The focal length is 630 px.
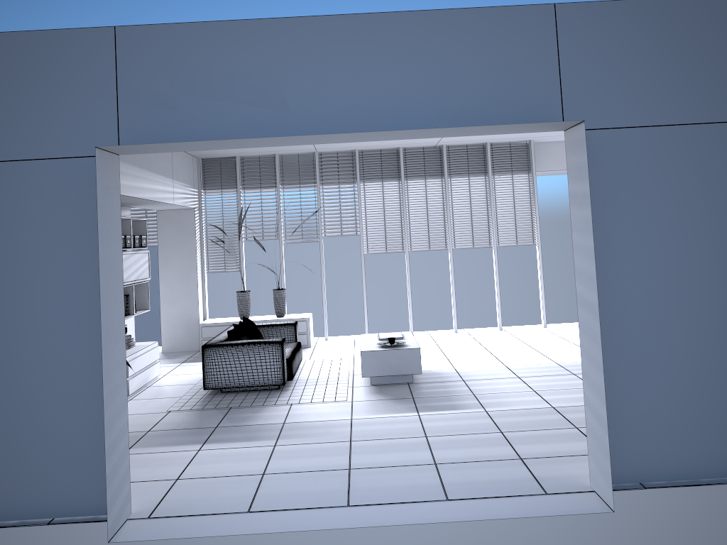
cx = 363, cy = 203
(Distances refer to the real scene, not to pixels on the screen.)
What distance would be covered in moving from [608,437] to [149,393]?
5211 mm

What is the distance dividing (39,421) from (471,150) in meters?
7.82

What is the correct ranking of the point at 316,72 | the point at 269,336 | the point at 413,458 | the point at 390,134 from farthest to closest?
the point at 269,336, the point at 413,458, the point at 316,72, the point at 390,134

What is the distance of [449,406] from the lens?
5.84m

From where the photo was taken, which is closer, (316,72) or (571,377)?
(316,72)

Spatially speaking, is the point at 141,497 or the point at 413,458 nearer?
the point at 141,497

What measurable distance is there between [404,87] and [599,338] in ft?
6.28

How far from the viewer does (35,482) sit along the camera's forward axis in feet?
12.6

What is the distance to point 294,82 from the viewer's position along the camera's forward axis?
13.1 ft

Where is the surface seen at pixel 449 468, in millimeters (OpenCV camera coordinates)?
(591, 1823, 4290)

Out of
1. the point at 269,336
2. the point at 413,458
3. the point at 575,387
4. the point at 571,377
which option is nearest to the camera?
the point at 413,458

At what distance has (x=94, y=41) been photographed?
401 cm

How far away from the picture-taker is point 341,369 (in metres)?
7.73

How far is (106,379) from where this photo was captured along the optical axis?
3588 mm

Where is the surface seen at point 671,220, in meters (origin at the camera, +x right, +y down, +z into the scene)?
(1.95, 0.11, 3.97)

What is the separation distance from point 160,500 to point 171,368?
458 cm

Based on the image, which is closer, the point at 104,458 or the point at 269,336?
the point at 104,458

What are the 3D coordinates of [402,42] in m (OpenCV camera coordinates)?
(0.25, -1.03, 4.02)

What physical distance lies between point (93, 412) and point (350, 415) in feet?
8.16

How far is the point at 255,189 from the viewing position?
36.2 feet

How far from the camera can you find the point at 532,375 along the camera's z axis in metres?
6.86

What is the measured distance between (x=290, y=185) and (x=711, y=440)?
25.3 ft

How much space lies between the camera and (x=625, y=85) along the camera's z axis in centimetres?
402
